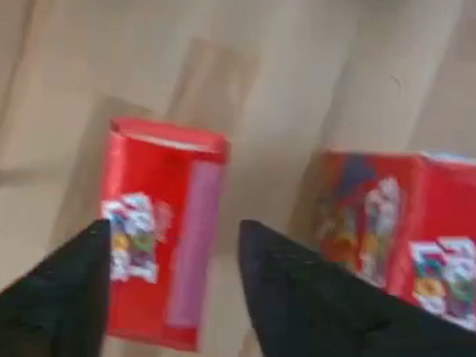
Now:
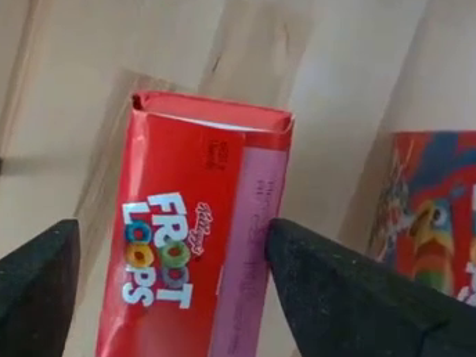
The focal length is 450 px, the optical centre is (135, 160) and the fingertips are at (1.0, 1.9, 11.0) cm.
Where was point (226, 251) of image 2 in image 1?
[181, 239]
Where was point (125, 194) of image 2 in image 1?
[105, 195]
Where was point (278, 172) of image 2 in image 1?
[217, 181]
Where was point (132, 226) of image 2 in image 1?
[111, 219]
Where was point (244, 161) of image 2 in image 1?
[193, 172]
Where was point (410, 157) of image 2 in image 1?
[335, 171]
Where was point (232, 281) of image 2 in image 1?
[186, 263]
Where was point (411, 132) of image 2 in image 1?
[337, 150]
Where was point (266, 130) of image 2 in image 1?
[208, 150]
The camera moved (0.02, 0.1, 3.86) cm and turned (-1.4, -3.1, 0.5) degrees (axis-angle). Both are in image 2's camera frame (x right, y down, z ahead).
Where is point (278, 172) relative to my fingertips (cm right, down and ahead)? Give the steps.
In image 1: (217, 181)
Lens distortion: small
Corrected for the turn = (217, 181) rotated by (1.4, 3.1, -0.5) degrees = (242, 169)
Shift in x = 242 - 278 = -36 px
Pixels from centre = 242 - 135 = 107 px
Depth = (focal length * move right - pixels from centre * move ahead) / shift = (450 * 0.02 - 107 * 3.86) / (-36) = (9 - 413.02) / (-36) = -404.02 / (-36) = 11.2 cm
Right of the camera = (x - centre x) * depth / focal length = (278 - 135) * 11.2 / 450 = 3.6 cm
Down from the camera = (y - centre y) * depth / focal length = (172 - 160) * 11.2 / 450 = 0.3 cm
Offset = (right, down, depth) - fingertips = (3.6, 0.3, 11.2) - (1.0, 1.9, 11.0) = (2.6, -1.6, 0.2) cm
Between the fingers? maybe
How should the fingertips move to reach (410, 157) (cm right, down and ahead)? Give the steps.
In image 1: (335, 171)
Lens distortion: small
Corrected for the turn = (335, 171) rotated by (1.4, 3.1, -0.5) degrees = (365, 158)
Shift in x = 365 - 410 = -45 px
Pixels from centre = 365 - 135 = 230 px
Depth = (focal length * move right - pixels from centre * move ahead) / shift = (450 * 0.02 - 230 * 3.86) / (-45) = (9 - 887.8) / (-45) = -878.8 / (-45) = 19.5 cm
Right of the camera = (x - centre x) * depth / focal length = (410 - 135) * 19.5 / 450 = 11.9 cm
Down from the camera = (y - centre y) * depth / focal length = (157 - 160) * 19.5 / 450 = -0.1 cm
Offset = (right, down, depth) - fingertips = (11.9, -0.1, 19.5) - (1.0, 1.9, 11.0) = (10.9, -2.0, 8.5) cm
Between the fingers? no
